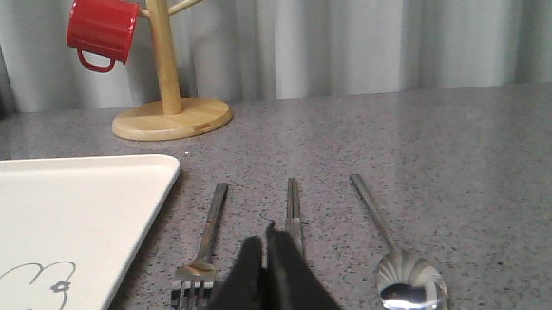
> Is it true that the part of the tray @ (51, 228) is anywhere but the right half of the image?
yes
> Cropping steadily from the right border, which object starts losing pixels first: the fork @ (196, 276) or the spoon @ (412, 290)?
the spoon
> Suppose the spoon @ (412, 290) is pushed on its right side, camera view. Does it slide toward the fork @ (196, 276)?
yes
